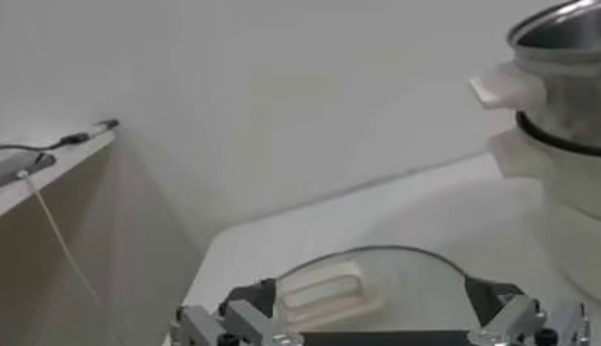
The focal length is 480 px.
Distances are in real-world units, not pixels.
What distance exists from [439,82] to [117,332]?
719 mm

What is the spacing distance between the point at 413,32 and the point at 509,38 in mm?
302

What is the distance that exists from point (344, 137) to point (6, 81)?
51.2 cm

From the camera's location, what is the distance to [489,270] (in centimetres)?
46.6

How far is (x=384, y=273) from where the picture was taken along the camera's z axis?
522 millimetres

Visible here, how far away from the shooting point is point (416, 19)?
66.8 cm

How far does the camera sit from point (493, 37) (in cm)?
66.6

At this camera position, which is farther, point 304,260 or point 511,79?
point 304,260

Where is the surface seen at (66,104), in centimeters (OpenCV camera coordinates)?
(-35.2, -10.4, 76.0)

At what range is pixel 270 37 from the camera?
697 millimetres

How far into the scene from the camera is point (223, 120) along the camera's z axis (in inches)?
29.41

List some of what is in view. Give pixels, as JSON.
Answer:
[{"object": "lid", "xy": [343, 285]}]

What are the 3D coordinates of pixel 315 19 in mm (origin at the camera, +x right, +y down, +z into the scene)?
(23, -217, 682)

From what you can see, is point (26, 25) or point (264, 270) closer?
point (264, 270)

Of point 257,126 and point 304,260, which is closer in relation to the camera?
point 304,260

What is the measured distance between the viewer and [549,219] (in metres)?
0.403

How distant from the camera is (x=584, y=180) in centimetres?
32.0

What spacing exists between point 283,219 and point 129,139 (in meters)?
0.270
